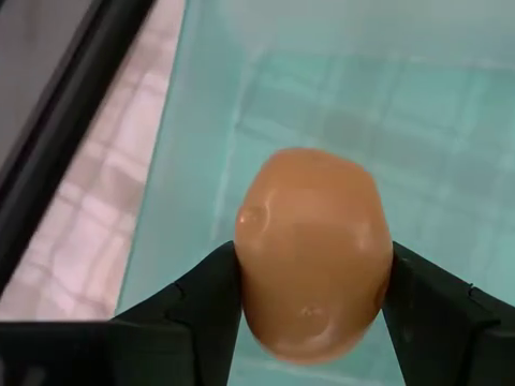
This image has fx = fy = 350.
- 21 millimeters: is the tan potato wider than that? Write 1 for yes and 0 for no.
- 1
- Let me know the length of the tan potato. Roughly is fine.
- 57 millimeters
